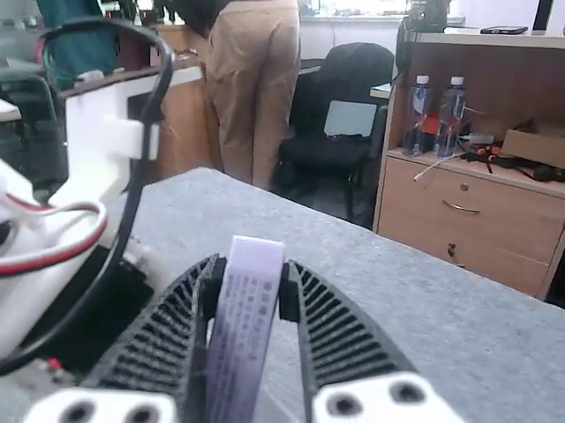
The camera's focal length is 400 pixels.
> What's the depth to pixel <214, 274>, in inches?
approximately 4.9 in
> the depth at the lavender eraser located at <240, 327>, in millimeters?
approximately 118 mm
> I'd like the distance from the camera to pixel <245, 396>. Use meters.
approximately 0.115 m
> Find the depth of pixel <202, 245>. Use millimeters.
approximately 459 mm
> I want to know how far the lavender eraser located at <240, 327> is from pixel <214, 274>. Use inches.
approximately 0.7 in
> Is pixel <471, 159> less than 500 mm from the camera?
no
